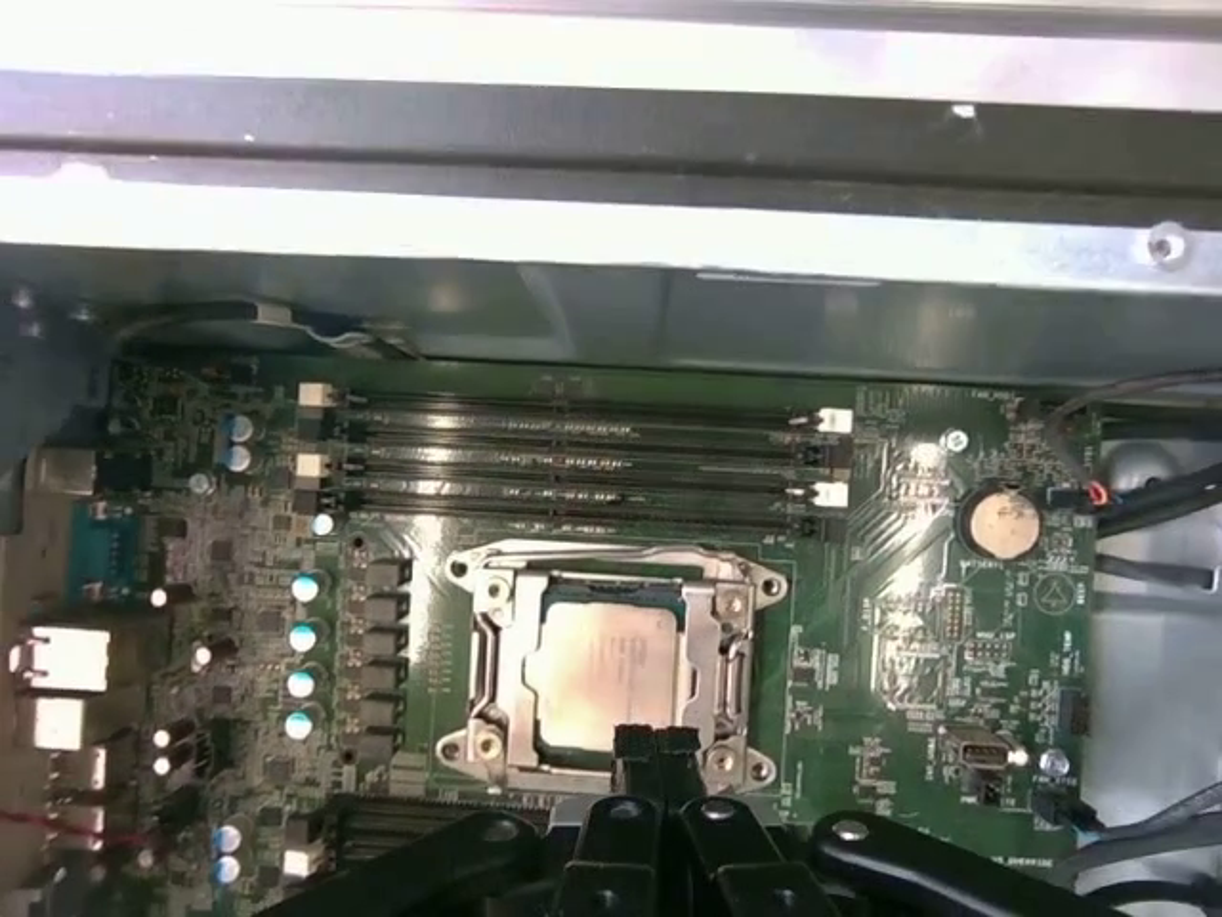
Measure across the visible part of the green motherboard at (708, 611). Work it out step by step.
Physical size ≈ 28.0 cm
Edges: (169, 639), (1088, 593)
Size in the image = sqrt((1088 - 169)^2 + (639 - 593)^2) = 920 px
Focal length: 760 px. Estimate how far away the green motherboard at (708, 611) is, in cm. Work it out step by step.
Distance from the camera = focal length * physical size / size in the image = 760 * 28.0 / 920 = 23.1 cm
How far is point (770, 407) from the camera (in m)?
0.224
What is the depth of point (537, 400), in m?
0.227
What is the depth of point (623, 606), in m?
0.220
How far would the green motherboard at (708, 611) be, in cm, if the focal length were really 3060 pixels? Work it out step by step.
Distance from the camera = focal length * physical size / size in the image = 3060 * 28.0 / 920 = 93.1 cm
